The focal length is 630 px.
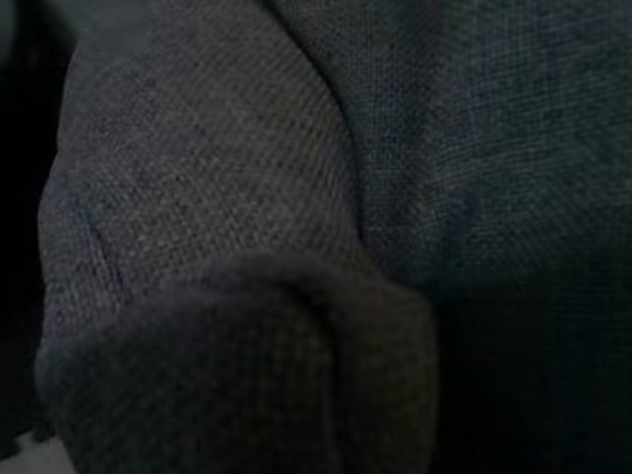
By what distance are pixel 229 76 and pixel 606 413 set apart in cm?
6.2

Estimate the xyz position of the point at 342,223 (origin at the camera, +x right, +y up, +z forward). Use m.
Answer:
(0.003, 0.002, 0.075)

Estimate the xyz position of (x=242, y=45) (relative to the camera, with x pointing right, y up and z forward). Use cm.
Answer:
(-1.1, 2.7, 8.8)

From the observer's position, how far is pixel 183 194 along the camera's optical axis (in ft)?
0.238

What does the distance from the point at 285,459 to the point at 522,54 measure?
54mm

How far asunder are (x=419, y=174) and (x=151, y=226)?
0.117ft

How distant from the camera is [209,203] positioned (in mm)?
72

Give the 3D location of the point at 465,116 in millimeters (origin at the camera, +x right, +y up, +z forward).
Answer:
(18, 15, 81)

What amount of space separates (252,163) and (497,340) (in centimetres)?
3.7

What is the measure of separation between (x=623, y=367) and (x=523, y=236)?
0.018 metres

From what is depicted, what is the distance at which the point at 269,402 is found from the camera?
0.068 metres

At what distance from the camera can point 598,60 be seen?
2.83 inches

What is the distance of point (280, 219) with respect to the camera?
0.234 feet

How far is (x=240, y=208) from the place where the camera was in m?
0.071

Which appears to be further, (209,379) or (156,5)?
(156,5)

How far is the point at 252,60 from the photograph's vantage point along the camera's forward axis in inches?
3.40

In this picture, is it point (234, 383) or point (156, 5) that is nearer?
point (234, 383)

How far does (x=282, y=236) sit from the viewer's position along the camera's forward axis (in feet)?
0.233

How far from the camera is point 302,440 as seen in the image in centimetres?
6.9

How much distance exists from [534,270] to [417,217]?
0.016m
